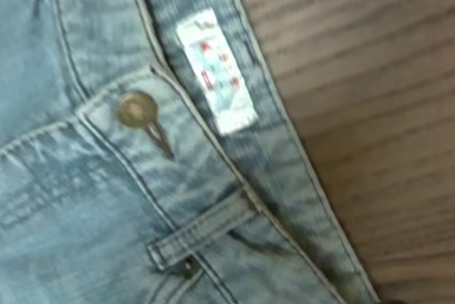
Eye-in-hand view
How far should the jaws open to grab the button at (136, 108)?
approximately 1.8 cm

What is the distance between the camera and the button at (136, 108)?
approximately 20.7 cm

